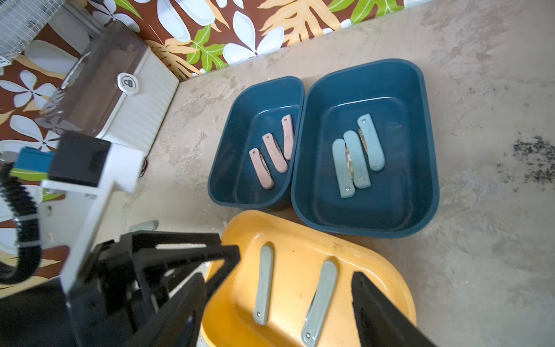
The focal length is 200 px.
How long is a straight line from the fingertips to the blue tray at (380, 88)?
34.0 centimeters
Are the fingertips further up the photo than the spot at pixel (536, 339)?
yes
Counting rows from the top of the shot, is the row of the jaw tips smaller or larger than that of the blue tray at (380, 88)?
larger
